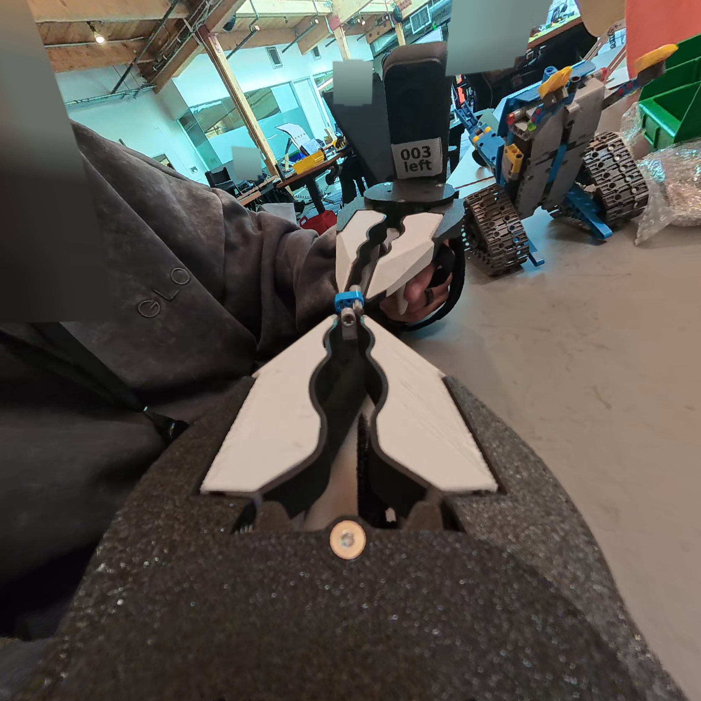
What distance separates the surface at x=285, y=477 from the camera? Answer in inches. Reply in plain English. The surface at x=285, y=477 sits 2.6 in from the camera.
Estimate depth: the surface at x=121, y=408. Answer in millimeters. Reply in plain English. The surface at x=121, y=408 appears at a camera distance of 311 mm.
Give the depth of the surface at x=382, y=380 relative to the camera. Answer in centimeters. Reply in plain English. From where the picture was taken, the surface at x=382, y=380 is about 9.4 cm away.
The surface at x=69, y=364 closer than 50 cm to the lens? Yes
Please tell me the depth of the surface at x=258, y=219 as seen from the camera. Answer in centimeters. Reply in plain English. The z-distance from the camera to the surface at x=258, y=219 is 42.8 cm.
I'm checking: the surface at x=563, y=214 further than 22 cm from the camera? Yes
